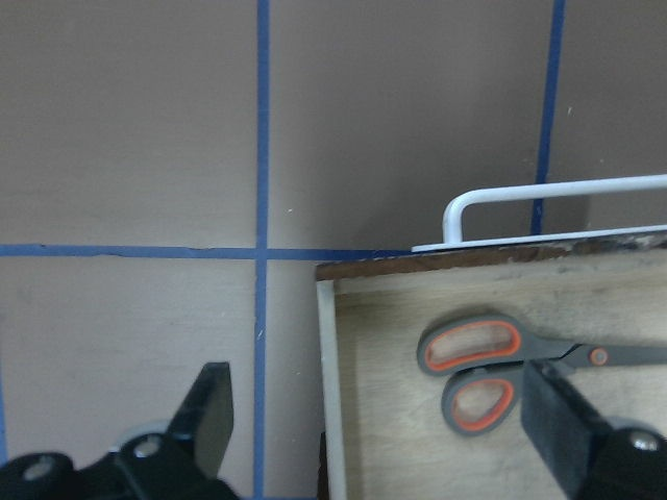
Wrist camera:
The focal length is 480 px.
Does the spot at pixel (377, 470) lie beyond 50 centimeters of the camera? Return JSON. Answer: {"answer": false}
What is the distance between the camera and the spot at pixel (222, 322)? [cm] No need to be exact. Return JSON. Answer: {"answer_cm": 43}
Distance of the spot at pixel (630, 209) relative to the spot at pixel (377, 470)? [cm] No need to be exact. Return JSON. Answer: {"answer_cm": 31}
